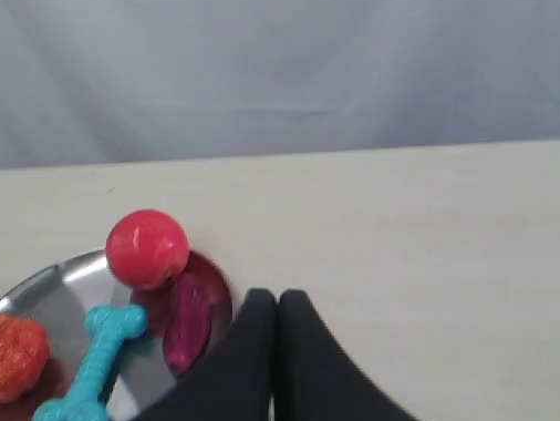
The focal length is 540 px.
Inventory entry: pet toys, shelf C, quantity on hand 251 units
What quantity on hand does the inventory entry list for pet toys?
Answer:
251 units
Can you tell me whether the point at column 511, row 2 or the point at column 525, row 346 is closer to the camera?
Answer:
The point at column 525, row 346.
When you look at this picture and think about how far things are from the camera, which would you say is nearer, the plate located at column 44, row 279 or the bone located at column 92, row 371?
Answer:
The bone.
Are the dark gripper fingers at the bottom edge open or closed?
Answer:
Closed, or nearly so
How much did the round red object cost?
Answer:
Can't tell from the photo
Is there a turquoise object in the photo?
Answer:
Yes
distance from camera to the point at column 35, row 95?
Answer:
1054 millimeters.
